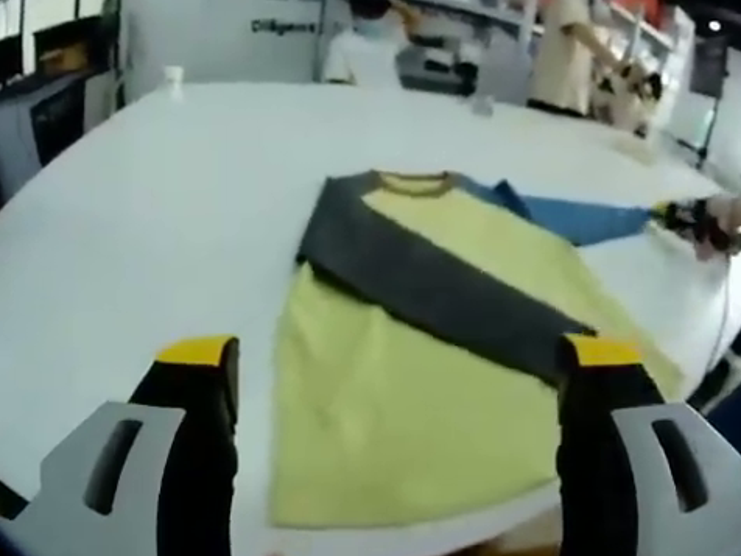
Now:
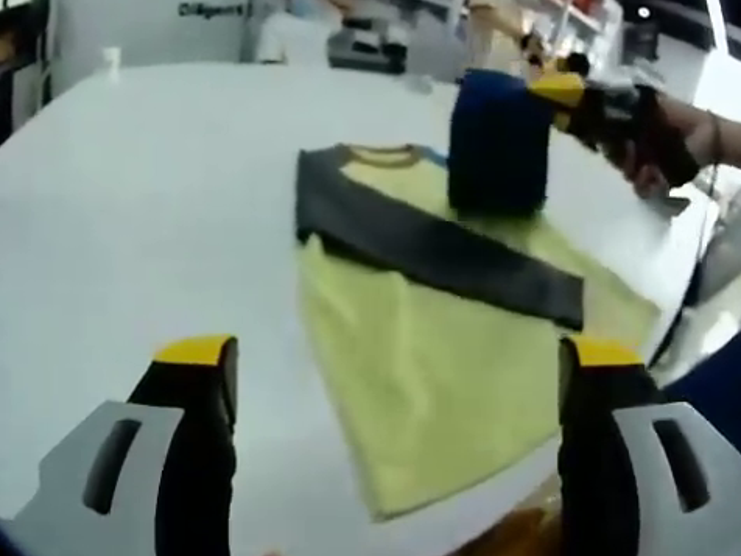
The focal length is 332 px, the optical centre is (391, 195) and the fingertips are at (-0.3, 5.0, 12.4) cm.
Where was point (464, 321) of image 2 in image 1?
[432, 363]
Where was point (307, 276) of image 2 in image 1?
[290, 303]
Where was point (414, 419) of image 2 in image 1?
[343, 454]
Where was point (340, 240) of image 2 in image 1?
[330, 271]
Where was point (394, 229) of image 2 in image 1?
[394, 262]
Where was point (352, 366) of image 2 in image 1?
[304, 396]
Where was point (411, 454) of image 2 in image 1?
[328, 483]
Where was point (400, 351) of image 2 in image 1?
[354, 386]
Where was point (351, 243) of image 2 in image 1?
[339, 275]
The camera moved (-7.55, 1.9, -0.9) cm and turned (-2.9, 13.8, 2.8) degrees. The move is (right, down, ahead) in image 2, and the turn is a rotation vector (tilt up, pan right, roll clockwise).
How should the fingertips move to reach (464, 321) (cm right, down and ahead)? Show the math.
In image 1: (432, 363)
Lens distortion: significant, but it mostly cancels in the depth
With the camera's turn undone = (432, 363) rotated by (2.9, -13.8, -2.8) degrees = (359, 342)
Disparity in x = 359 - 464 = -105 px
Pixels from centre = 359 - 391 = -32 px
Depth = (focal length * move right - pixels from centre * move ahead) / disparity = (332 * (-7.55) - (-32) * (-0.9)) / (-105) = (-2506.6 - 28.8) / (-105) = -2535.4 / (-105) = 24.1 cm
Right of the camera ~ 5.8 cm
Down from the camera ~ 9.9 cm
Offset = (right, down, depth) - fingertips = (5.8, 9.9, 24.1) - (-0.3, 5.0, 12.4) = (6.1, 4.9, 11.7) cm
Is that point where the fingertips would close? no
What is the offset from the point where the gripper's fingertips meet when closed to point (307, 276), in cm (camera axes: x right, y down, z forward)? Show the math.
In image 1: (290, 303)
Lens distortion: small
With the camera's turn undone = (290, 303) rotated by (2.9, -13.8, -2.8) degrees = (202, 303)
Disparity in x = 202 - 307 = -105 px
Pixels from centre = 202 - 391 = -189 px
Depth = (focal length * move right - pixels from centre * move ahead) / disparity = (332 * (-7.55) - (-189) * (-0.9)) / (-105) = (-2506.6 - 170.1) / (-105) = -2676.7 / (-105) = 25.5 cm
Right of the camera ~ -6.7 cm
Down from the camera ~ 6.5 cm
Offset = (right, down, depth) - fingertips = (-6.7, 6.5, 25.5) - (-0.3, 5.0, 12.4) = (-6.4, 1.5, 13.1) cm
Is that point where the fingertips would close? no
